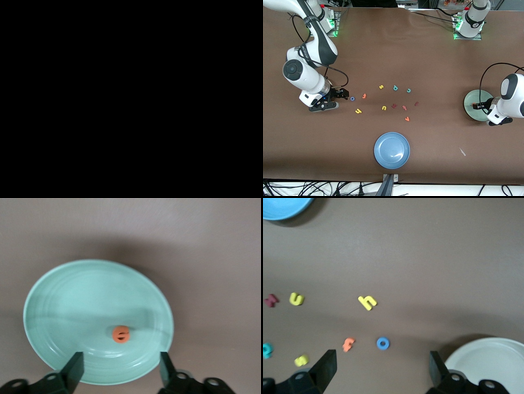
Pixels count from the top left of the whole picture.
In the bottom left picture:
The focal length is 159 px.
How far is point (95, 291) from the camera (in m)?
0.21
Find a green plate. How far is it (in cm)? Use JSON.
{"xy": [61, 308], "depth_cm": 21.5}
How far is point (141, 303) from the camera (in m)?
0.21
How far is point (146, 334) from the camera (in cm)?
23.0
